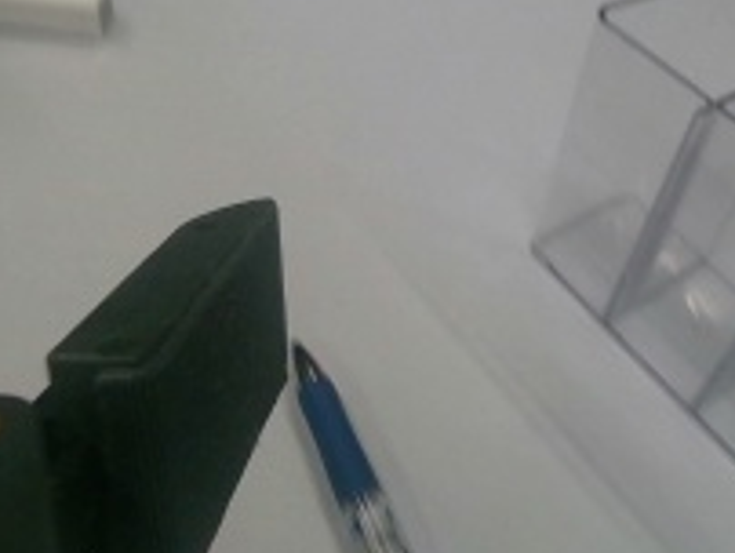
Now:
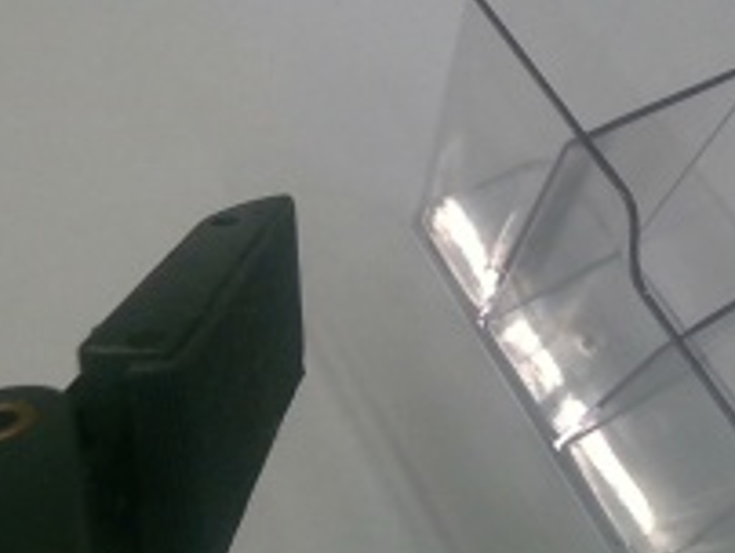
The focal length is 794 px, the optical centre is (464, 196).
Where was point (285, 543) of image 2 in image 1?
[486, 504]
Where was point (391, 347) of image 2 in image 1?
[535, 346]
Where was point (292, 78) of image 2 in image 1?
[406, 152]
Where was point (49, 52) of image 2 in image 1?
[204, 145]
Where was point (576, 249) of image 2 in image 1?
[707, 204]
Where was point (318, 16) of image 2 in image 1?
[415, 106]
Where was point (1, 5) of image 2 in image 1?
[159, 113]
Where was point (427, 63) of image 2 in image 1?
[511, 135]
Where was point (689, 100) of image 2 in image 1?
out of view
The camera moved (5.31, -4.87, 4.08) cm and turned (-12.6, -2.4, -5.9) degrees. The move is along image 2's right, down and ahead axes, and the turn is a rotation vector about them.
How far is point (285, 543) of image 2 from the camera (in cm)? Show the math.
Same point in image 1: (486, 504)
Lens distortion: small
Corrected for the turn = (486, 504) rotated by (12.6, 2.4, 5.9) degrees = (496, 319)
Parallax in y = 319 - 543 = -224 px
Pixels from centre = 319 - 196 = 123 px
Depth = (focal length · move down - pixels from centre · move ahead) / parallax = (794 · (-4.87) - 123 · 4.08) / (-224) = (-3866.78 - 501.84) / (-224) = -4368.62 / (-224) = 19.5 cm
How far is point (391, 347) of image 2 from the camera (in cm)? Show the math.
Same point in image 1: (535, 346)
Lens distortion: small
Corrected for the turn = (535, 346) rotated by (12.6, 2.4, 5.9) degrees = (560, 178)
Parallax in x = 560 - 391 = 169 px
Pixels from centre = 560 - 464 = 96 px
Depth = (focal length · move right - pixels from centre · move ahead) / parallax = (794 · 5.31 - 96 · 4.08) / 169 = (4216.14 - 391.68) / 169 = 3824.46 / 169 = 22.6 cm
